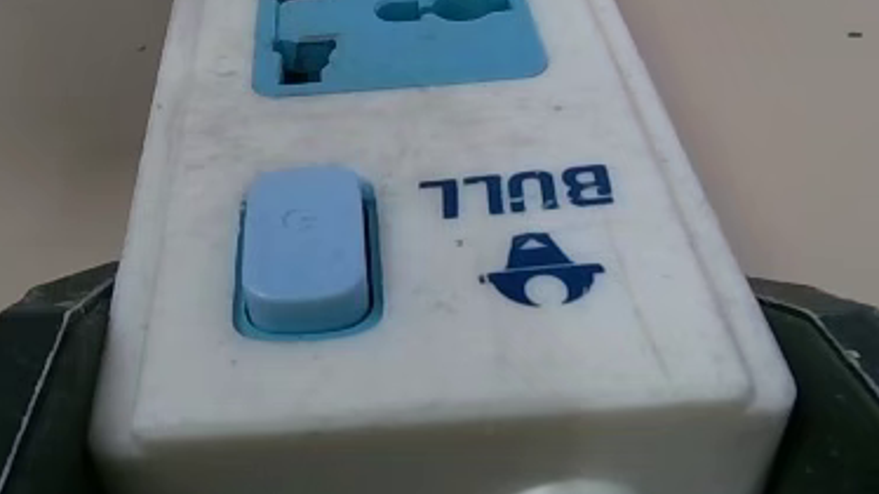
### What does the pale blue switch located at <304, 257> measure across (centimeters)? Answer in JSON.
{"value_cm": 1.1}

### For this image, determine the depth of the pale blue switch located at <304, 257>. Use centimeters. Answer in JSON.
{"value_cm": 7.8}

